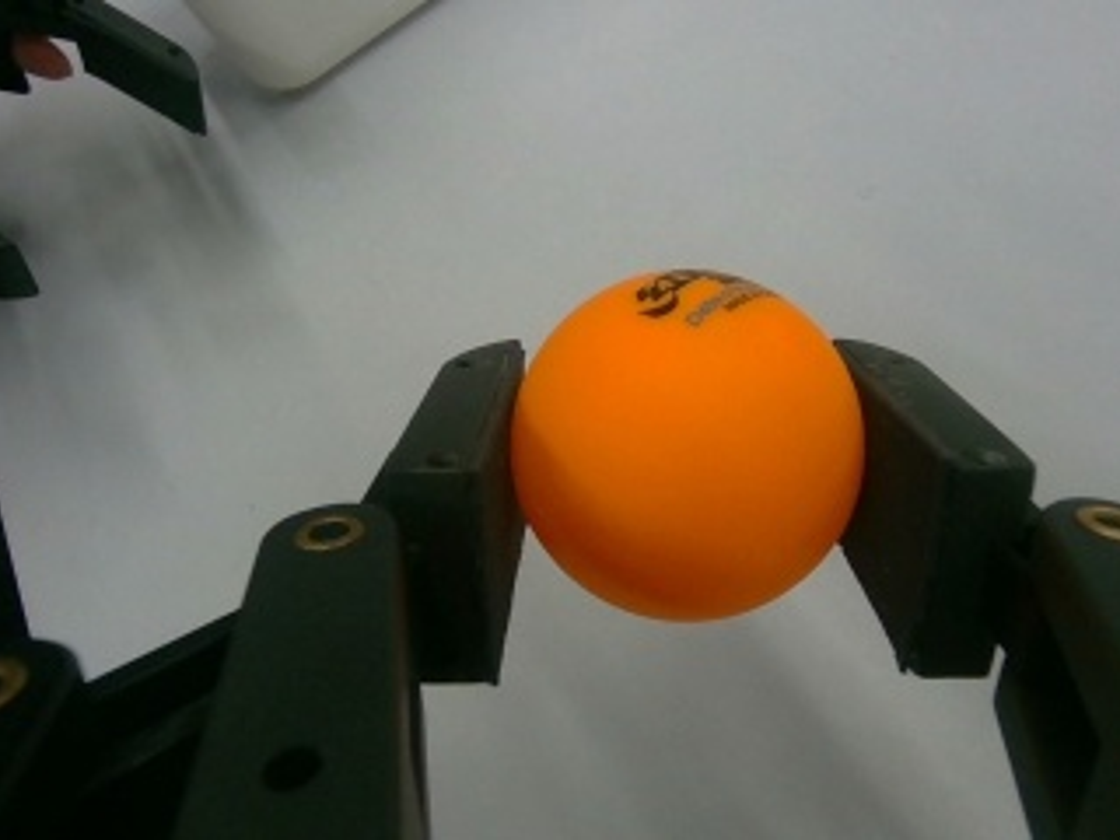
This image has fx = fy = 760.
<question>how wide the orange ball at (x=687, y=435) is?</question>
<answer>~4.1 centimetres.</answer>
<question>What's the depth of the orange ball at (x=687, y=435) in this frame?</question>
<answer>~8.0 centimetres.</answer>
